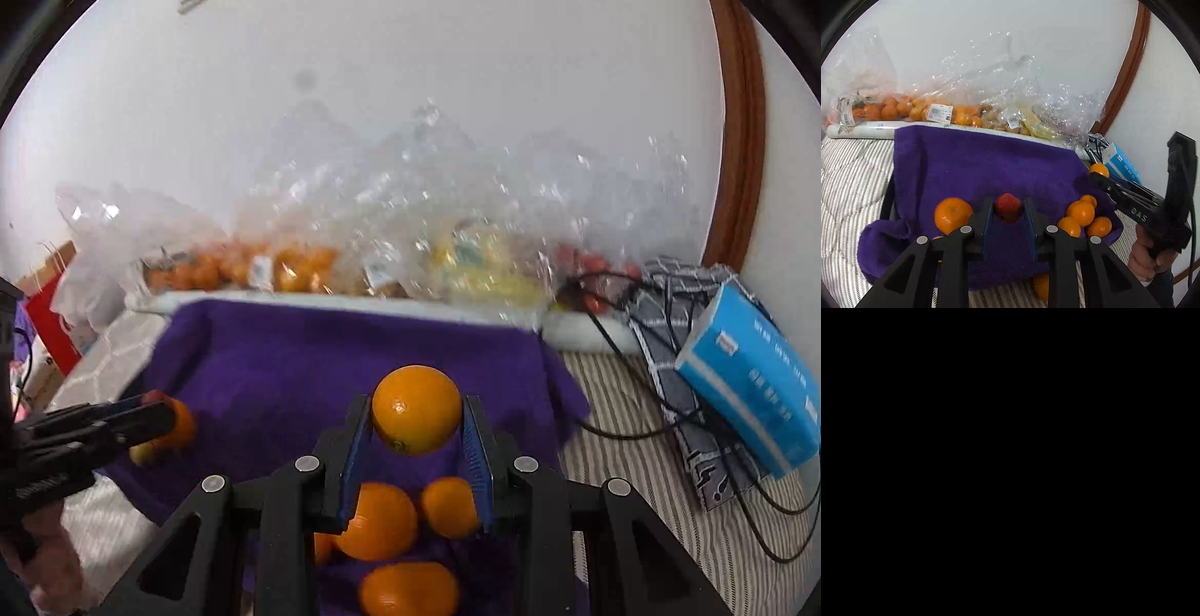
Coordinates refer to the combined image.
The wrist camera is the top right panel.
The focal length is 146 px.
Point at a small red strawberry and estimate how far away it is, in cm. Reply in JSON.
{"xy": [1008, 206], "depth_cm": 11.2}
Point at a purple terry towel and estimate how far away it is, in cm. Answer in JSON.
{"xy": [975, 165], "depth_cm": 21.9}
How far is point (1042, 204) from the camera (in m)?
0.209
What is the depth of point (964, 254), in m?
0.062
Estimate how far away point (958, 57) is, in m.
0.227
